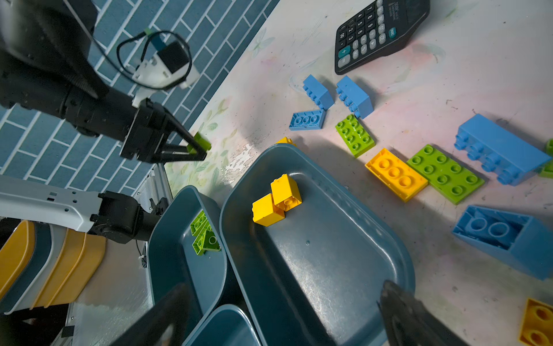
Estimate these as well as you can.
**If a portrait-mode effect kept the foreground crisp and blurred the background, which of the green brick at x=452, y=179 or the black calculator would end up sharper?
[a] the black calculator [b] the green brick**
b

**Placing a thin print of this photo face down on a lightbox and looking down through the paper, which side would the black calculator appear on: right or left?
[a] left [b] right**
a

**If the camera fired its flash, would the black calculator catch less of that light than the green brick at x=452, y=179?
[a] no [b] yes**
b

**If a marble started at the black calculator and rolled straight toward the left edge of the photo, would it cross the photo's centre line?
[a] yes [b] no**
a

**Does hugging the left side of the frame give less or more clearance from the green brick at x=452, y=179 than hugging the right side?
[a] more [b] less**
a

